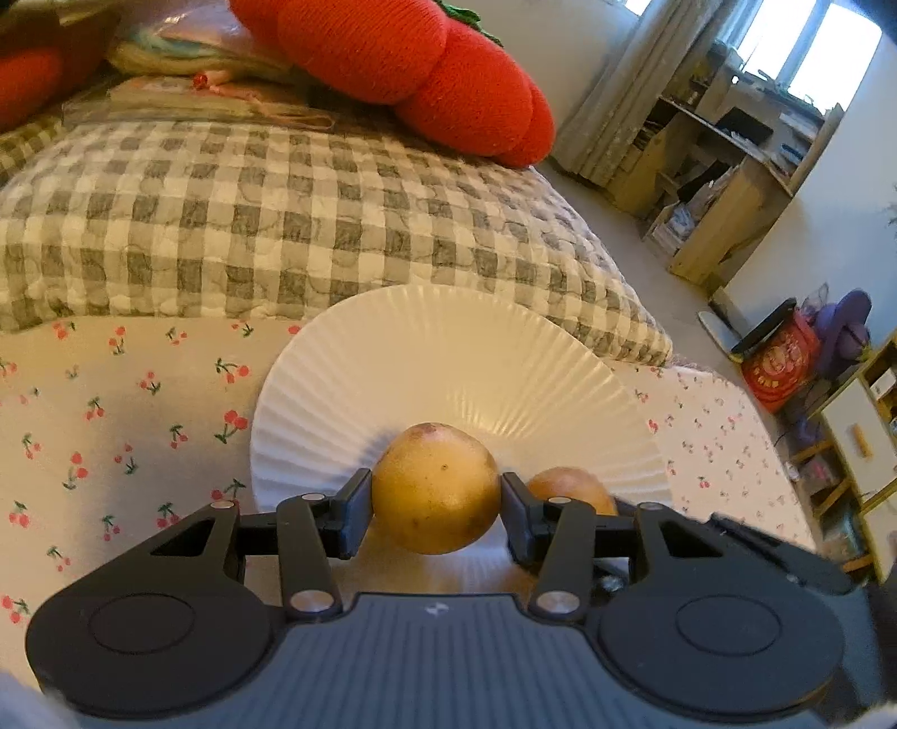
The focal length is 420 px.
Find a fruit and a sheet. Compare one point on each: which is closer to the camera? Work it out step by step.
Fruit: at (436, 488), depth ≈ 13.6 cm
Sheet: at (112, 404), depth ≈ 16.2 cm
Comparison: 13.6 < 16.2
Closer: fruit
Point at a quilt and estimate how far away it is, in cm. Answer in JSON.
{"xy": [281, 225], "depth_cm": 20.8}
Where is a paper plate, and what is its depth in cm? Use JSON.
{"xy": [449, 359], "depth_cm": 22.5}
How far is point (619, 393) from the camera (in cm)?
23.6
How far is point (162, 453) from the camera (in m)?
0.162
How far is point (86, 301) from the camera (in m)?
0.172
